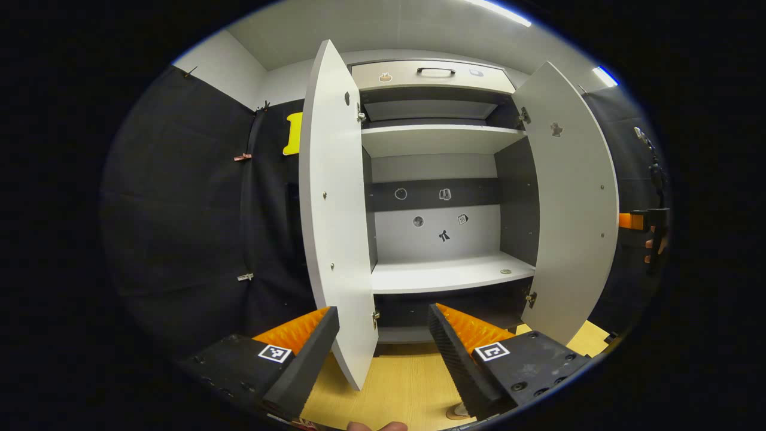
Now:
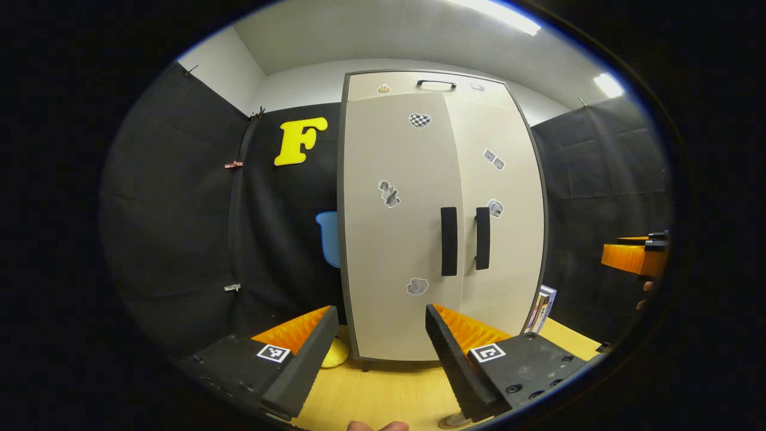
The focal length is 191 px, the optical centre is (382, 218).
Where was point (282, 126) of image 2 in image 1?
[288, 117]
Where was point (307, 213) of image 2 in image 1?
hidden
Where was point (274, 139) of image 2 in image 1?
[281, 130]
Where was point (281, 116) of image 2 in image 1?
[287, 108]
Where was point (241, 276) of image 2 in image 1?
[253, 265]
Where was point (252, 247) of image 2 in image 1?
[264, 236]
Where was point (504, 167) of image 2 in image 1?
moved
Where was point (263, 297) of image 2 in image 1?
[275, 285]
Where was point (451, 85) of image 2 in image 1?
[450, 71]
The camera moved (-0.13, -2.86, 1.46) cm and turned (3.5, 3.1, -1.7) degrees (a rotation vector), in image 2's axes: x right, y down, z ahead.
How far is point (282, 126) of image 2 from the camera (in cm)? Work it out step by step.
Same point in image 1: (288, 117)
Lens distortion: too large to triangulate
Depth by eye ≈ 89.9 cm
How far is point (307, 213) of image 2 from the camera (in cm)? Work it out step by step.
Same point in image 1: hidden, so can't triangulate
Depth by eye ≈ 92.0 cm
